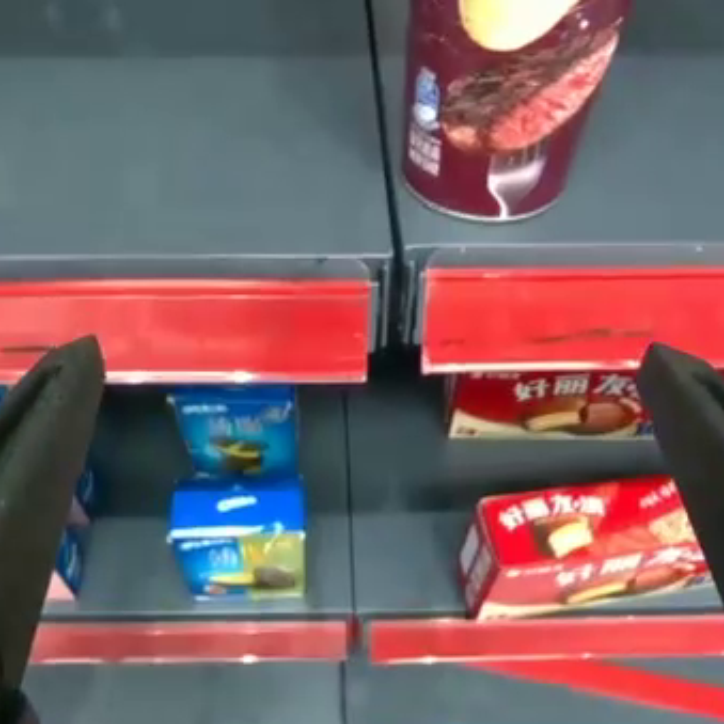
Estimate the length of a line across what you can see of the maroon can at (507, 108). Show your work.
Real size ~ 6.2 cm
Endpoints: (407, 106), (589, 111)
Size in pixels = sqrt((589 - 407)**2 + (111 - 106)**2) = 182 px
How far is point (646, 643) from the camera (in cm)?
58.0
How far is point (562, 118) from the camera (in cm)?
23.5
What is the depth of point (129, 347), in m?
0.26
